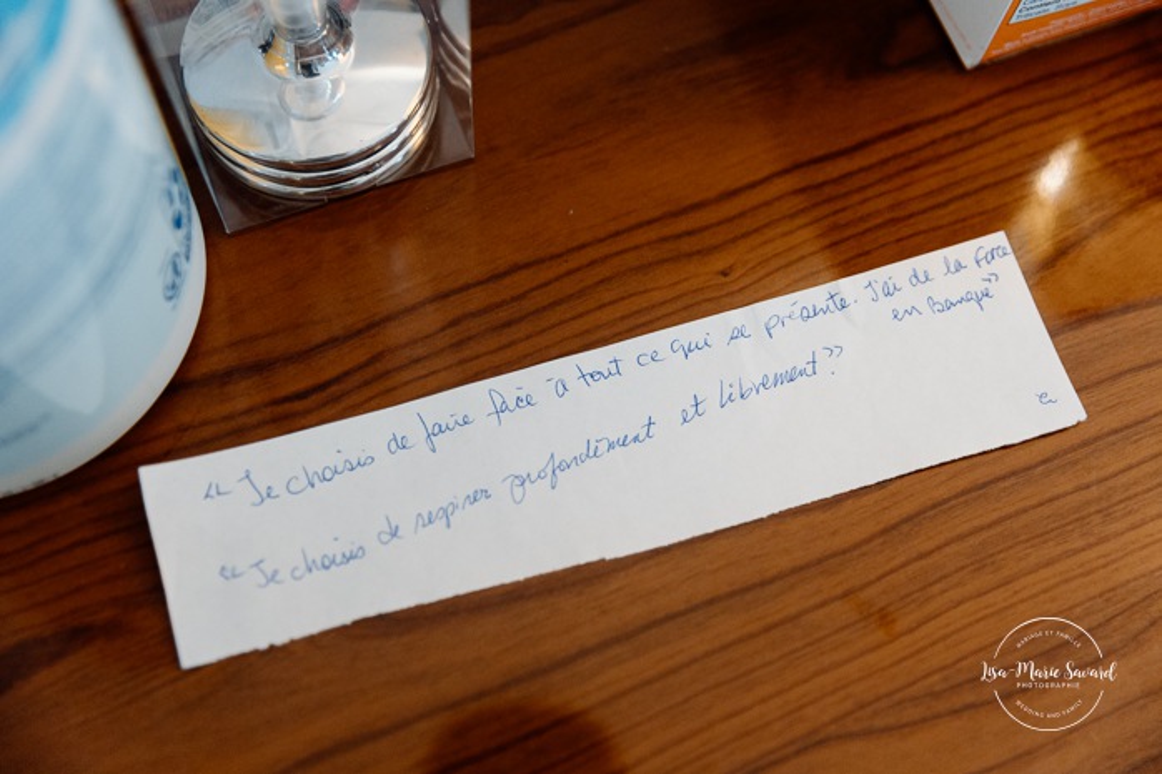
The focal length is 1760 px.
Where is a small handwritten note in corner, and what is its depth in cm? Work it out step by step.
Position in the image: (606, 453)
Edges: (160, 566), (1046, 333)
Size in the image = √((1046 - 160)² + (566 - 333)²) = 916 px
Actual size ≈ 20.5 cm
Distance from the camera = focal length × actual size / size in the image = 1760 × 20.5 / 916 = 39.4 cm
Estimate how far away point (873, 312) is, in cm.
40.8
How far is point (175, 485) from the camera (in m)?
0.39
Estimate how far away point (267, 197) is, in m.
0.41
